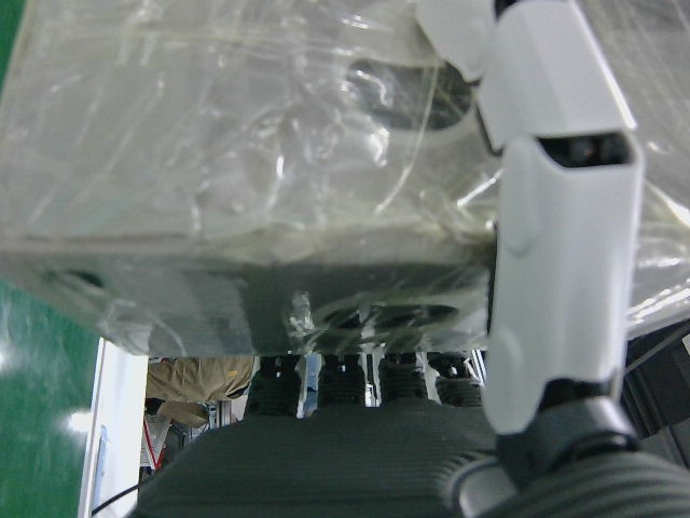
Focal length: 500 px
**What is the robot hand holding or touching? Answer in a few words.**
A package wrapped in clear plastic

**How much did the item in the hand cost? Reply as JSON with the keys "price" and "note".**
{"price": null, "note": "The photo doesn't show what it cost, so I can't tell."}

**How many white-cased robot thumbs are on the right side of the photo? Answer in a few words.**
Just one

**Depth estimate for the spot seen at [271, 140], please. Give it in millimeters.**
about 148 mm

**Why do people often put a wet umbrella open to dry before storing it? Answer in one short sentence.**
Drying it open helps prevent mildew and bad smells.

